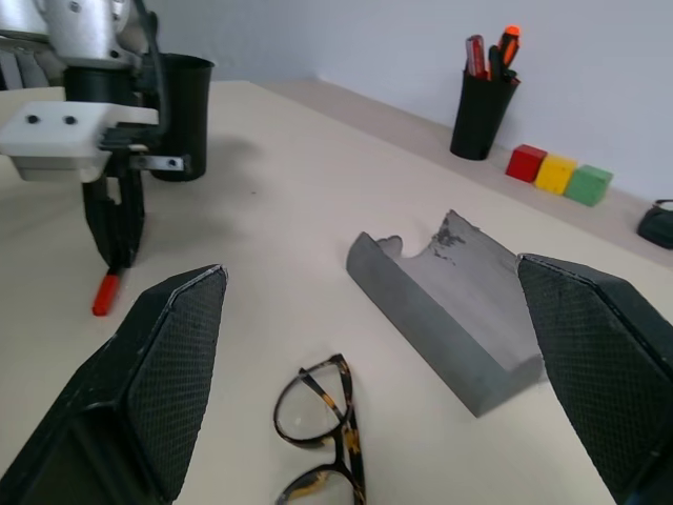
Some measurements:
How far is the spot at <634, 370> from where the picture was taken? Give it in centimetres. 6.4 centimetres.
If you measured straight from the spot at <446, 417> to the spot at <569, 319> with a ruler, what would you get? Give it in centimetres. 17.8 centimetres.
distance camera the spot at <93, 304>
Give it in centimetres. 27.1 centimetres.
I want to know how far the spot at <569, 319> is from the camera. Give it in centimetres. 8.0 centimetres.
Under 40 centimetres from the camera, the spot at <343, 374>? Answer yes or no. Yes.
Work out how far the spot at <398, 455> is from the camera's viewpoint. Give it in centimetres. 21.4 centimetres.
